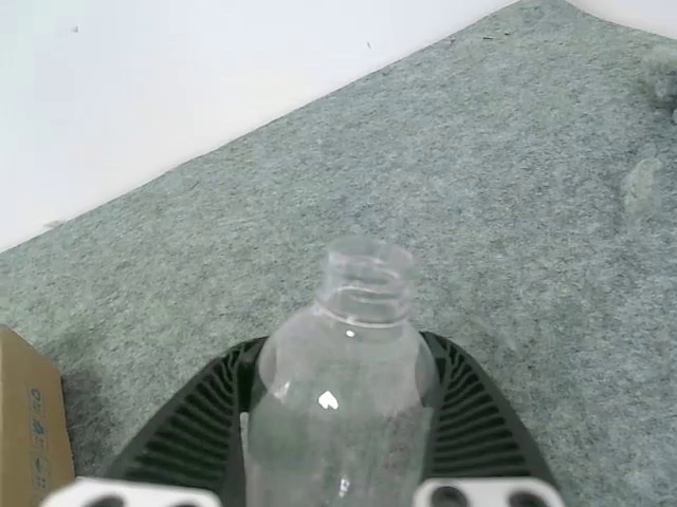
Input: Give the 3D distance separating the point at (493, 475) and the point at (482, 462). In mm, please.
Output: 4 millimetres.
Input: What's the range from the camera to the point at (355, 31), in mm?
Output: 370 millimetres.
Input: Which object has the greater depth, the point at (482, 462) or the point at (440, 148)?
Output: The point at (440, 148).
